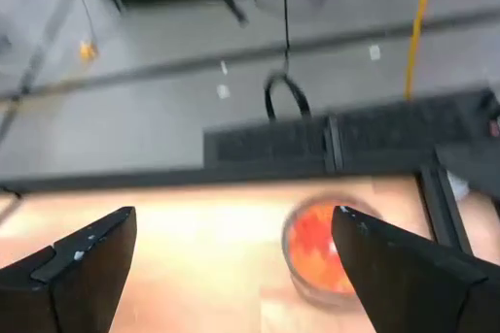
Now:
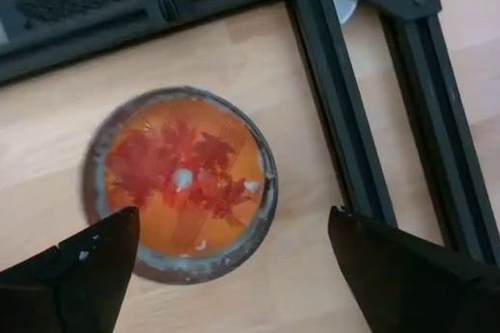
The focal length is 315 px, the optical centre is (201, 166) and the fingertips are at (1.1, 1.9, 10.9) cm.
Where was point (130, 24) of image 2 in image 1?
[313, 166]
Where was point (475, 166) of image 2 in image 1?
out of view
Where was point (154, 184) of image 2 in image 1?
[316, 246]
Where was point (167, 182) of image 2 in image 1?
[323, 246]
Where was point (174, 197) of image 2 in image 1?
[326, 256]
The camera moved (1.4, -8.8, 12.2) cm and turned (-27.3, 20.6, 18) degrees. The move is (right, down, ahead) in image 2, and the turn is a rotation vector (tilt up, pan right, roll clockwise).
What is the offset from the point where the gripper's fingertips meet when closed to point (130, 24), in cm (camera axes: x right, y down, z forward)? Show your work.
Match in image 1: (313, 166)
Lens distortion: small
Without the rotation = (313, 166) rotated by (27.3, -20.6, -18) degrees = (171, -12)
Shift in x = 171 - 130 = 41 px
Pixels from centre = 171 - 201 = -30 px
Depth = (focal length * move right - pixels from centre * move ahead) / shift = (315 * 1.4 - (-30) * 12.2) / 41 = (441 - (-366)) / 41 = 807 / 41 = 19.7 cm
Right of the camera = (x - centre x) * depth / focal length = (130 - 201) * 19.7 / 315 = -4.4 cm
Down from the camera = (y - centre y) * depth / focal length = (24 - 166) * 19.7 / 315 = -8.9 cm
Offset = (right, down, depth) - fingertips = (-4.4, -8.9, 19.7) - (1.1, 1.9, 10.9) = (-5.5, -10.8, 8.8) cm
Between the fingers? no
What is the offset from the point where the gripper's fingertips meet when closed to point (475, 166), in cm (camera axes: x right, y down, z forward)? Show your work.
Match in image 1: out of view, so can't triangulate
Depth by eye ~ 19.0 cm
Right of the camera ~ 16.8 cm
Down from the camera ~ 0.0 cm
Offset = (right, down, depth) - fingertips = (16.8, 0.0, 19.0) - (1.1, 1.9, 10.9) = (15.7, -1.9, 8.1) cm
Between the fingers? no
